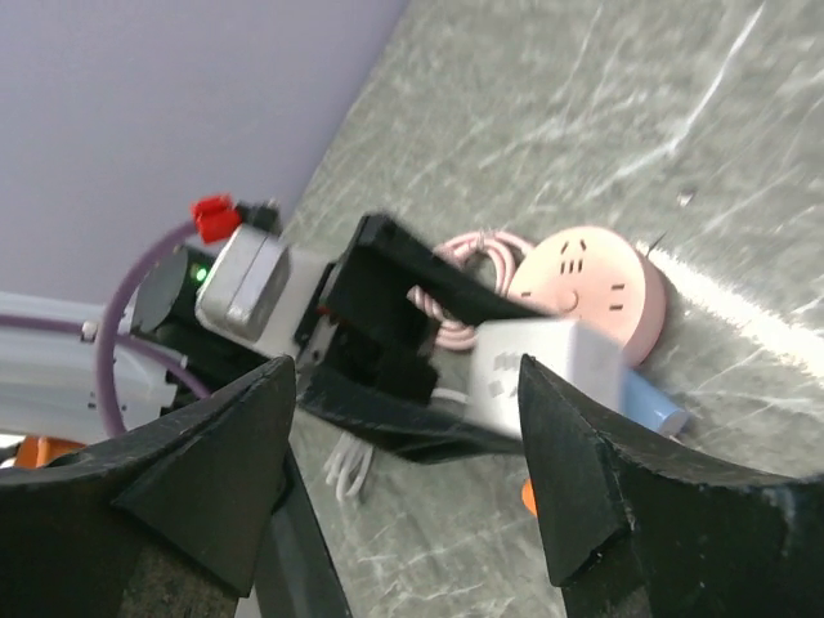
- Which way is the white square adapter @ x=582, y=354 from the gripper, left or right?
- right
- Side of the pink round socket @ x=585, y=273 with respect to the end effector: left or right?
- right
- What depth does the camera see the pink round socket @ x=585, y=273 at?
- approx. 12.5 inches
